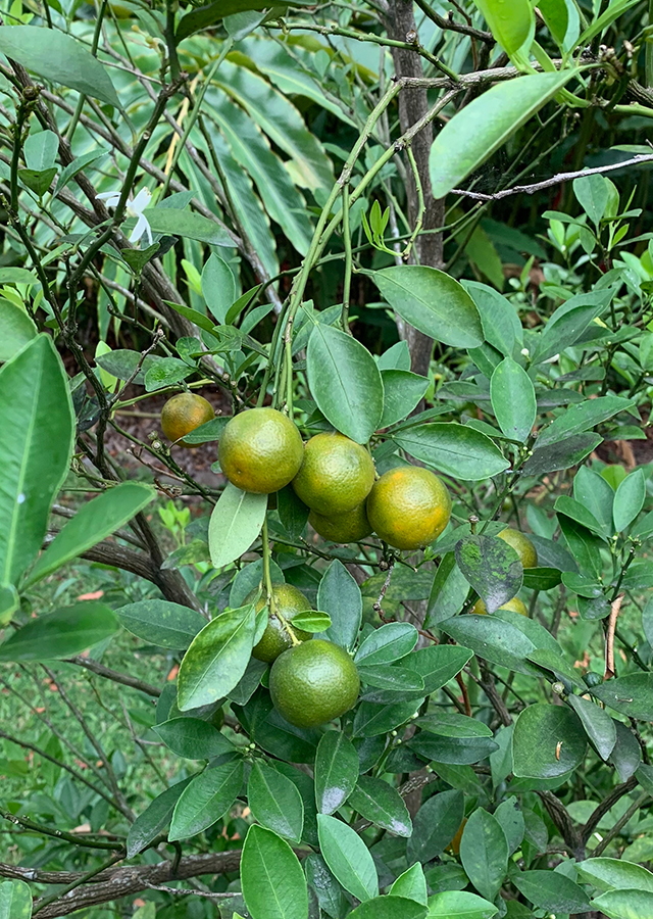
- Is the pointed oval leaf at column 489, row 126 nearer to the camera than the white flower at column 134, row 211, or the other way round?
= pointed oval leaf
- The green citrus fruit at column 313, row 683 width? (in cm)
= 3.8
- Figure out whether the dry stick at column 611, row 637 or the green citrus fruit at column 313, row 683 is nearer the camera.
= green citrus fruit
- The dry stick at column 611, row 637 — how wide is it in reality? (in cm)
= 0.4
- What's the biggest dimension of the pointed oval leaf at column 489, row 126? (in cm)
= 6.1
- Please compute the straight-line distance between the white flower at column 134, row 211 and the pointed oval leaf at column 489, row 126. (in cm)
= 29.8
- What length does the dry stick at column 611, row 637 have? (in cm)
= 4.4
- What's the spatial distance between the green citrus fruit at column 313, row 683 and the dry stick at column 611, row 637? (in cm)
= 18.1
